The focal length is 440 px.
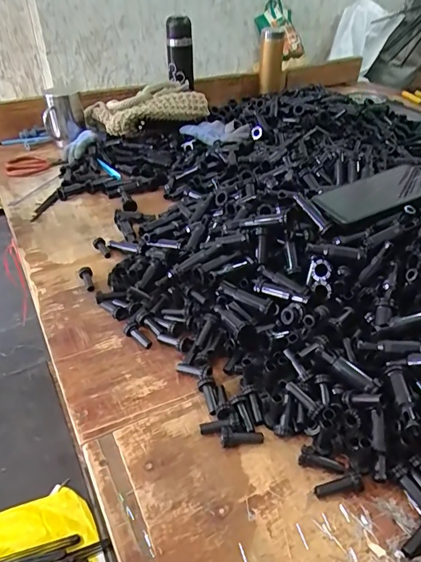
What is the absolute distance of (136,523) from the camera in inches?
13.74

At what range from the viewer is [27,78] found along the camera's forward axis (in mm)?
2436

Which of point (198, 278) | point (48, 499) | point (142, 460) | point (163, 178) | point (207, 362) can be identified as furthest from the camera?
point (48, 499)

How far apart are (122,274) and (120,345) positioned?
10.1cm

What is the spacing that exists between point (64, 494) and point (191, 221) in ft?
2.706

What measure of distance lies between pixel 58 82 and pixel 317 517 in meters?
2.609

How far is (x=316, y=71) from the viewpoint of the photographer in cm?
130.5

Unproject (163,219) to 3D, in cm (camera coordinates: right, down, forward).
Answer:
(-7.2, -9.4, 67.6)

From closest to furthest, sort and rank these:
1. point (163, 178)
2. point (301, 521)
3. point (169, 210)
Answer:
point (301, 521), point (169, 210), point (163, 178)

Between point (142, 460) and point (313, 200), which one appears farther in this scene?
point (313, 200)

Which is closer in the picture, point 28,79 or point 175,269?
point 175,269

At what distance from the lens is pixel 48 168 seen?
2.957 ft

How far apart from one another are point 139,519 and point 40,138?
0.897 m

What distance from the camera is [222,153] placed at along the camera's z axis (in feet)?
2.747

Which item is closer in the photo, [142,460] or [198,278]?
[142,460]

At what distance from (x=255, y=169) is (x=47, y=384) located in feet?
3.289

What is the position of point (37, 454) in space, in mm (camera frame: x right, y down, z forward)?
(-466, 467, 1190)

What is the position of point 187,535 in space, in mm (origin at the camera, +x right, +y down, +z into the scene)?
(-18, 197, 342)

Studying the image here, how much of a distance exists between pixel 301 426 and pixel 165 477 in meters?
0.129

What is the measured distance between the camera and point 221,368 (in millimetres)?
476

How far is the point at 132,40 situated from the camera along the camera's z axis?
2.464m

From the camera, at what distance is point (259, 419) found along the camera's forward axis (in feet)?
1.370

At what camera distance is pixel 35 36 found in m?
2.324
